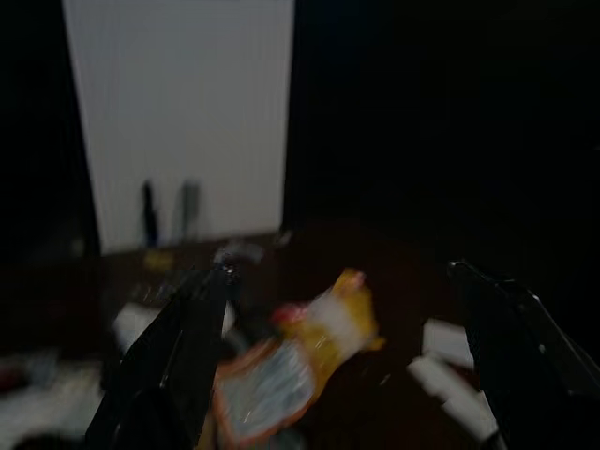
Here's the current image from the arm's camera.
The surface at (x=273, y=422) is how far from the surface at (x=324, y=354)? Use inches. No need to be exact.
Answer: Going straight from the surface at (x=324, y=354) to the surface at (x=273, y=422) covers 3 inches.
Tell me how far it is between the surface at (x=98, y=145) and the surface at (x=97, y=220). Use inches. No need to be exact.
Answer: The surface at (x=98, y=145) and the surface at (x=97, y=220) are 6 inches apart.
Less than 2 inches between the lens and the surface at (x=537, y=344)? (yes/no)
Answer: no
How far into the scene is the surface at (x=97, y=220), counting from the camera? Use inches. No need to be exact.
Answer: From the viewpoint of this photo, the surface at (x=97, y=220) is 28 inches away.
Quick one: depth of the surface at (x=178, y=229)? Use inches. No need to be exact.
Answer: In this image, the depth of the surface at (x=178, y=229) is roughly 27 inches.
